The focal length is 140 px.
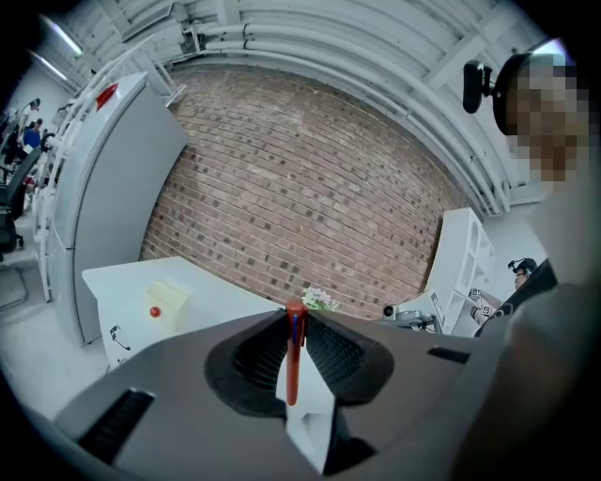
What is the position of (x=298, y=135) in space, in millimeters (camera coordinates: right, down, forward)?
(-15, -720, 847)

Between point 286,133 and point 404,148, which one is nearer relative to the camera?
point 286,133

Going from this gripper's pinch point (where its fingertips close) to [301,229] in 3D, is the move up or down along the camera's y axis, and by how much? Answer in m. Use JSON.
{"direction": "up", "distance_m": 0.115}

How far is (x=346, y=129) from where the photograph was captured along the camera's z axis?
35.15 inches

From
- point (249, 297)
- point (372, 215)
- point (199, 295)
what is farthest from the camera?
point (372, 215)

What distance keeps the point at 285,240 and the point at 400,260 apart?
2.862 ft

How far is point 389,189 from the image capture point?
36.58 inches

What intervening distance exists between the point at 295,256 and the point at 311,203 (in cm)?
34.4

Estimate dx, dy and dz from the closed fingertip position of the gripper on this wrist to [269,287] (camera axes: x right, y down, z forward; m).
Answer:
(-0.192, 0.239, 0.716)

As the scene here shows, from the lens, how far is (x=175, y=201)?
0.749 metres

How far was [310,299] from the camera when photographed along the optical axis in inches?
28.05

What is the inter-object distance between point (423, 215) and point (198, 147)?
1.830 meters

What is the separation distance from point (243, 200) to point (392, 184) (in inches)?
42.10

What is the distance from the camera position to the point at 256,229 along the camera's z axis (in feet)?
2.682

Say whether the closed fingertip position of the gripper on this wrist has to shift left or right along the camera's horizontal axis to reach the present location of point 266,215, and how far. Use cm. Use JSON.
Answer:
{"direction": "left", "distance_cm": 21.1}

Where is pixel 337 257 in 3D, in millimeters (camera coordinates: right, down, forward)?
(237, 114, 877)

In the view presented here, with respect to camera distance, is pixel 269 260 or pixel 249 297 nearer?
pixel 249 297

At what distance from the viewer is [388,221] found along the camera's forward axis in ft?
3.034

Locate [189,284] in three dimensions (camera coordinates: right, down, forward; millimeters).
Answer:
(-526, 210, 554)

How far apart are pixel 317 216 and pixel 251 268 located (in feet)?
1.685

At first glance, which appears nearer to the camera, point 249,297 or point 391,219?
point 249,297

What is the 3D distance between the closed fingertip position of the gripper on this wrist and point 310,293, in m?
0.681

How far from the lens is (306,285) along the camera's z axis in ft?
2.796

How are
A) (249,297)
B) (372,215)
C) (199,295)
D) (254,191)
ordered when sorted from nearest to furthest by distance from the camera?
1. (199,295)
2. (249,297)
3. (254,191)
4. (372,215)

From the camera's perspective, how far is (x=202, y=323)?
0.385 metres

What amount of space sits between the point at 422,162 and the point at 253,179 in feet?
4.913

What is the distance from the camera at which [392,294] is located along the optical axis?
3.057 ft
